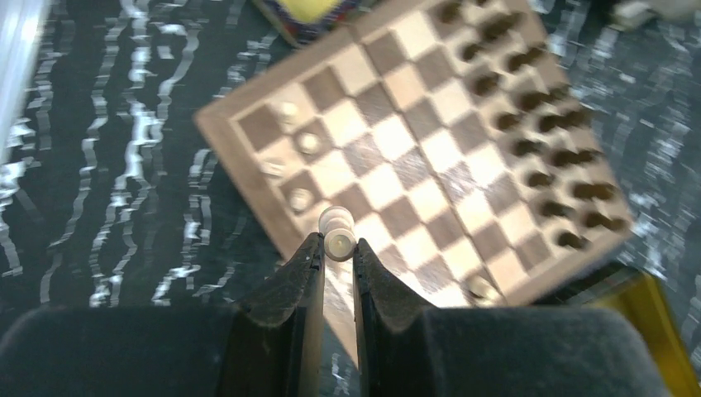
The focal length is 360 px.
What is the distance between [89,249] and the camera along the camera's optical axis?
1.013 ft

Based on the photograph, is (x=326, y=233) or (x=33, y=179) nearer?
(x=326, y=233)

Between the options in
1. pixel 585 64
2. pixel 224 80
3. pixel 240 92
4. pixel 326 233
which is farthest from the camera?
pixel 585 64

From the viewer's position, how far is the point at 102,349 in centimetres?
3.1

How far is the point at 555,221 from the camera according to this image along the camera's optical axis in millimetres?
317

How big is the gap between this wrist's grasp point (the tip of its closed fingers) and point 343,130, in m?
0.16

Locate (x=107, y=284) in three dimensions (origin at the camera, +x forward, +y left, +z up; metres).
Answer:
(0.313, 0.209, -0.073)

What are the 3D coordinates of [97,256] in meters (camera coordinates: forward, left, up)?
(0.310, 0.216, -0.048)

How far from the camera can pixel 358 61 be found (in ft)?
0.94

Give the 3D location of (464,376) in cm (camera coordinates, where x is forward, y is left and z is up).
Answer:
(3.0, -1.0, -1.5)

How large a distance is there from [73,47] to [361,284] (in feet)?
1.10

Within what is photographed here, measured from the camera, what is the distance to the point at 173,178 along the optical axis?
309 millimetres

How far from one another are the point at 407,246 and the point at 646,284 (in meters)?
0.22

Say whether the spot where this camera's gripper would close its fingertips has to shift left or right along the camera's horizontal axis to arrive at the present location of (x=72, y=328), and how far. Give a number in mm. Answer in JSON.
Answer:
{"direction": "left", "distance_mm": 22}

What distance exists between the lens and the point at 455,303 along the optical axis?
316 millimetres

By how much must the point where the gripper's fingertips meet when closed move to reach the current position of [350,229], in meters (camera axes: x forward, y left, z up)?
(0.013, -0.005, 0.005)

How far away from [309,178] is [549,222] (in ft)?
0.71

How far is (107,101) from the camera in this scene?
298 mm

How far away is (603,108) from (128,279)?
467 millimetres

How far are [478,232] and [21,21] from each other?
41.5cm

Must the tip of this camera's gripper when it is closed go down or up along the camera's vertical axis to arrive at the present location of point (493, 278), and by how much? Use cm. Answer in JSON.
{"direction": "down", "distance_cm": 5.0}

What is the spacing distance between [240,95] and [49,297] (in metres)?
0.25

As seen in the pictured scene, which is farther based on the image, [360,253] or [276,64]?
[276,64]

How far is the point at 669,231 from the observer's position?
35.7 cm

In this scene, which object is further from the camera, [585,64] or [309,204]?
[585,64]

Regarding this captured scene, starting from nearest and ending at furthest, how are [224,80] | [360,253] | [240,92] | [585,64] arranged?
[360,253] → [240,92] → [224,80] → [585,64]

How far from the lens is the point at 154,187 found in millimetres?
308
